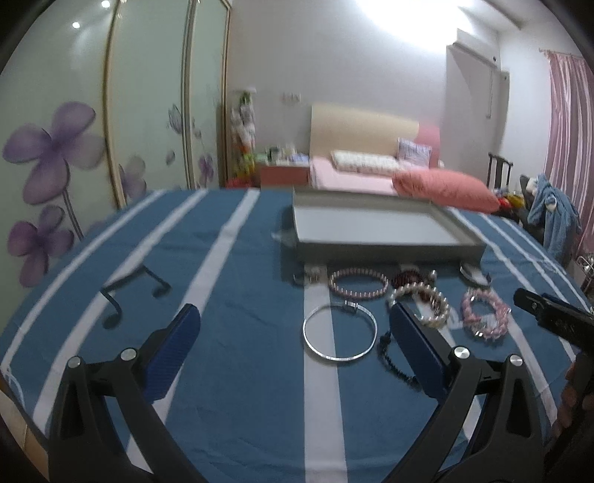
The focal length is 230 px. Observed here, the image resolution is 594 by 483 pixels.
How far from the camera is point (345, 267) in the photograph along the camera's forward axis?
28.2 centimetres

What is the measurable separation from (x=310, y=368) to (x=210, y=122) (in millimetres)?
2071

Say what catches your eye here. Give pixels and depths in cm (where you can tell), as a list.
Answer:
- white pearl bracelet (419, 301)
- empty grey tray (386, 245): 28.0 cm
- wardrobe (111, 111)
- small pink bead bracelet (358, 284)
- bed (371, 174): 185.2 cm
- thin silver hoop (340, 336)

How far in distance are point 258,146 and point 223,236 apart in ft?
6.986

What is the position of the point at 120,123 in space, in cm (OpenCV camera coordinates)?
(-77.5, -52.0, 67.1)

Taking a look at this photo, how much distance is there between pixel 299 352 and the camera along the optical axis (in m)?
0.179

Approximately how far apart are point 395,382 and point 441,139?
284.0cm

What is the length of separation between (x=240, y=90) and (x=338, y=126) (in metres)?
1.039

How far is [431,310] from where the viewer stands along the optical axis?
219mm

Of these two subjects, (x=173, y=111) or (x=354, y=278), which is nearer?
(x=354, y=278)

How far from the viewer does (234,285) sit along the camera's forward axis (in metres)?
0.245

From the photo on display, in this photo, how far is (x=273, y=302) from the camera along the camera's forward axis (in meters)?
0.228

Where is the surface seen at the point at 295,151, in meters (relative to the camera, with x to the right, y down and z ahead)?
(-0.015, -0.933, 2.216)

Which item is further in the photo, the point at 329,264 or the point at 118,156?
the point at 118,156

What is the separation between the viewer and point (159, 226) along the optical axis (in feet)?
1.158

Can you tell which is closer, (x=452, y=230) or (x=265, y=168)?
(x=452, y=230)

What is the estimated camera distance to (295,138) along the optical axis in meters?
2.166

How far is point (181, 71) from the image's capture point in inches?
41.69
